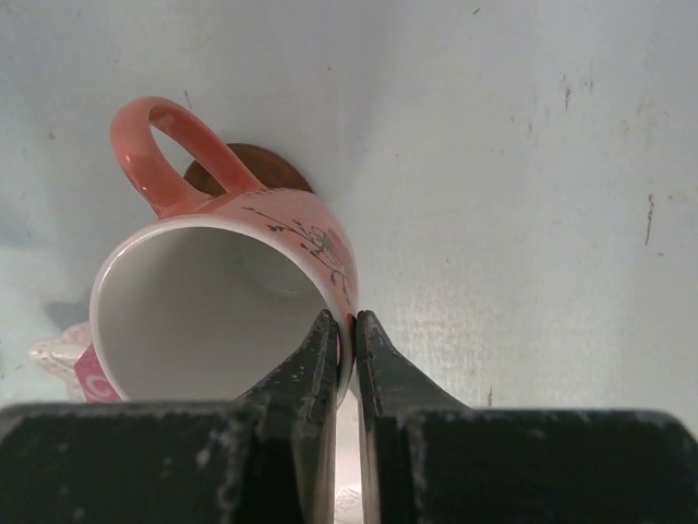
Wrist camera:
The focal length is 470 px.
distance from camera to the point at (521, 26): 20 cm
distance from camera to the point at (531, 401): 29 cm
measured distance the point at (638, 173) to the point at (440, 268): 10 cm
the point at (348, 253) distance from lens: 18 cm
